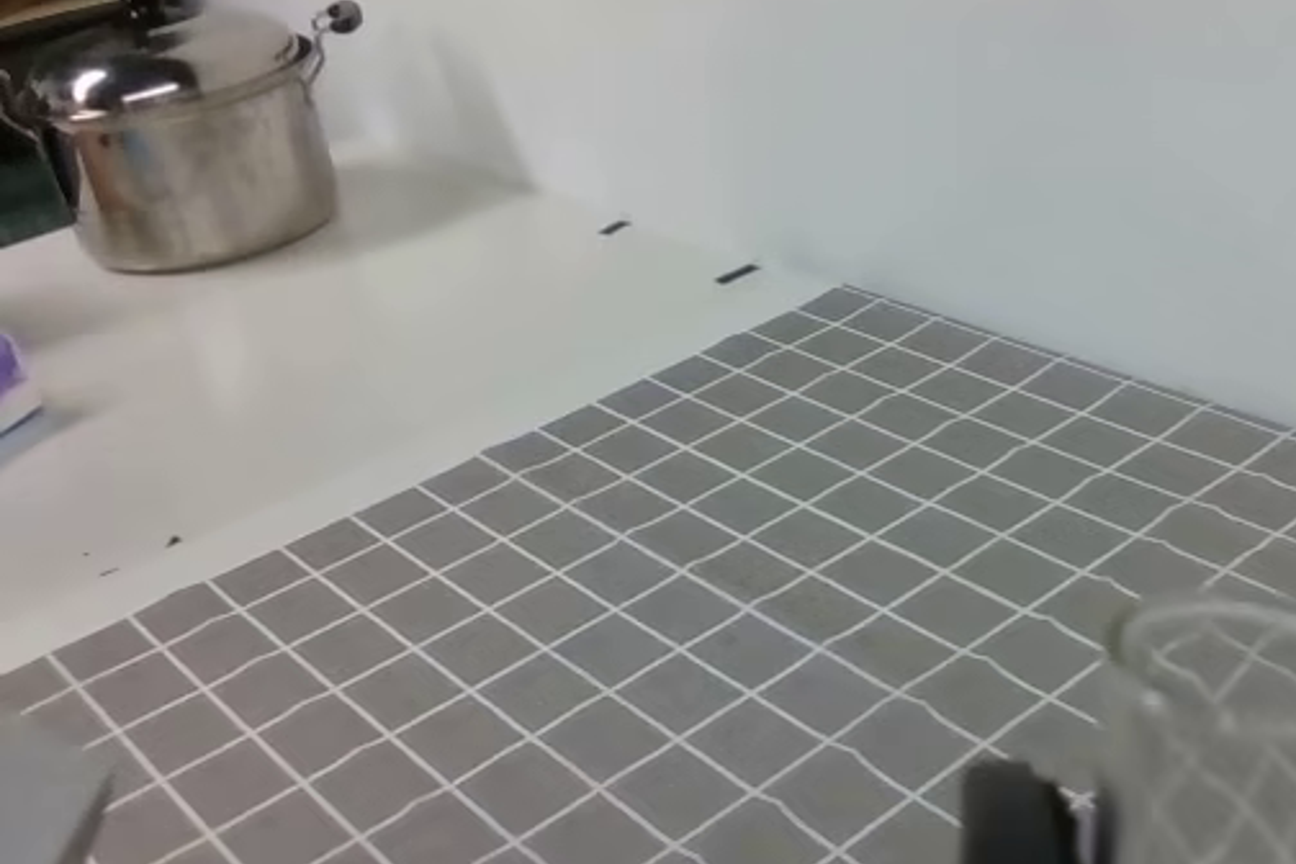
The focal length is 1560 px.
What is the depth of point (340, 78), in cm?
143.6
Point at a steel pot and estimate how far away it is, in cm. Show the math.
Position in the image: (173, 124)
Edge pixels: (183, 18), (186, 268)
Size in the image = sqrt((186 - 183)^2 + (268 - 18)^2) = 250 px
Real size ≈ 18.6 cm
Depth = focal length * real size / size in the image = 1560 * 18.6 / 250 = 116.1 cm
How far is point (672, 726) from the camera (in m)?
0.633
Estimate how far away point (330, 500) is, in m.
0.834
